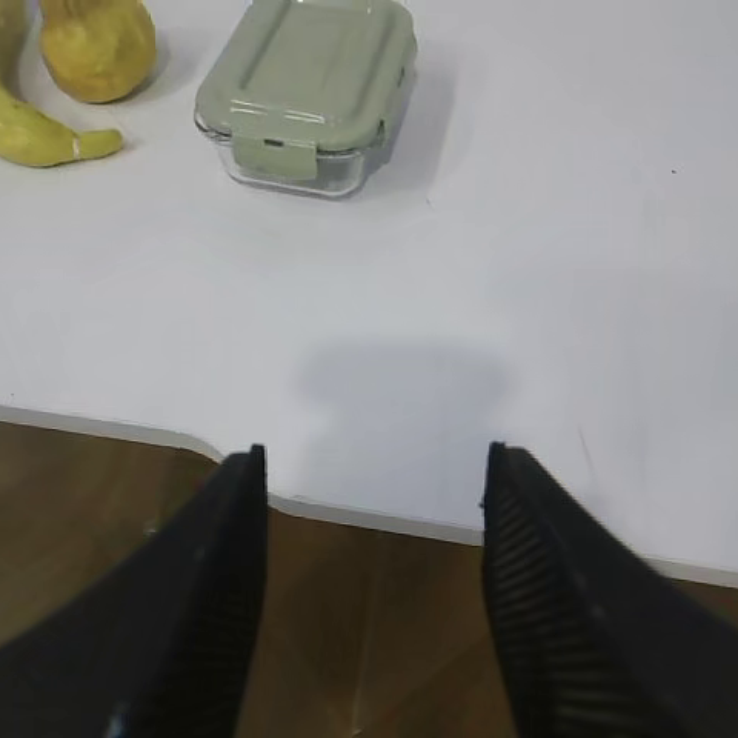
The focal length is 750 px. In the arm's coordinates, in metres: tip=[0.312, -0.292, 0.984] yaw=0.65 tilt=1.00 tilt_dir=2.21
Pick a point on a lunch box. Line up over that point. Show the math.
Lunch box: at (303, 96)
Spot straight below the gripper: (353, 688)
Offset right in the picture ~ -0.026 m
Offset up in the picture ~ 0.271 m
Picture right, in the arm's axes = (cos(yaw), sin(yaw)) = (cos(0.65), sin(0.65)) = (0.796, 0.605)
Picture up, in the arm's axes = (-sin(yaw), cos(yaw)) = (-0.605, 0.796)
Move = offset right * picture right + offset up * picture up = -0.026 * (0.796, 0.605) + 0.271 * (-0.605, 0.796) = (-0.185, 0.200) m
Goal = tip + move = (0.312, -0.292) + (-0.185, 0.200) = (0.127, -0.092) m
Length of the move = sqrt((-0.185)**2 + 0.200**2) = 0.272 m
Lined up to begin with (within 0.02 m)? 0.272 >= 0.02, so no
